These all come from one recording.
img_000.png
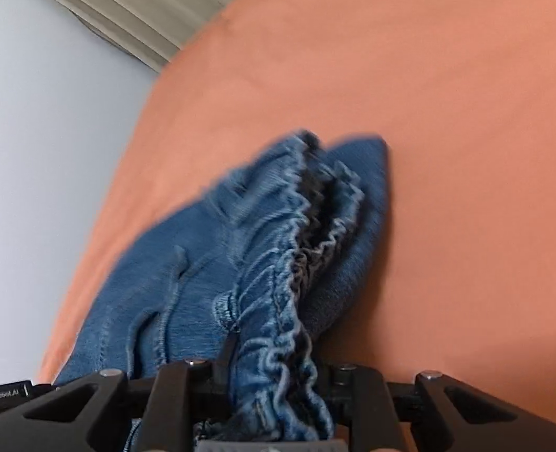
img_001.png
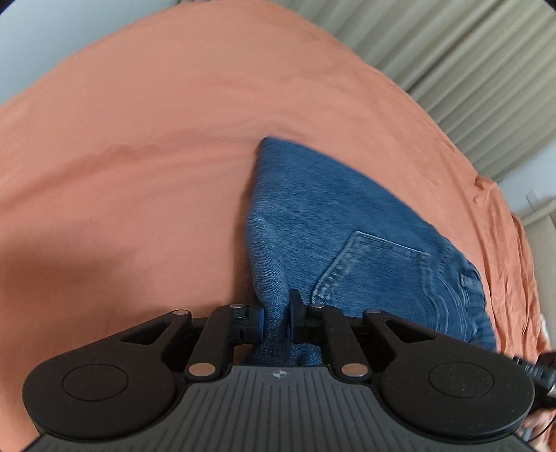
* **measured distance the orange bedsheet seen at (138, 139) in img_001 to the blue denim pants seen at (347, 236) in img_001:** 17.0 cm
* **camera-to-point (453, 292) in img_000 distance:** 15.2 cm
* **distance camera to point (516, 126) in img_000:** 17.1 cm
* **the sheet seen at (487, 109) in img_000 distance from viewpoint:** 18.8 cm
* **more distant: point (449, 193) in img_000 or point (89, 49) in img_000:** point (89, 49) in img_000
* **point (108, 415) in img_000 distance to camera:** 6.9 cm
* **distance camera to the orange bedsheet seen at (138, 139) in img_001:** 15.7 cm
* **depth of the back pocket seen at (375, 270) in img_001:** 18.8 cm
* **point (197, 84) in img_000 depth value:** 60.2 cm
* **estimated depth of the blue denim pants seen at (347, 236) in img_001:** 19.0 cm
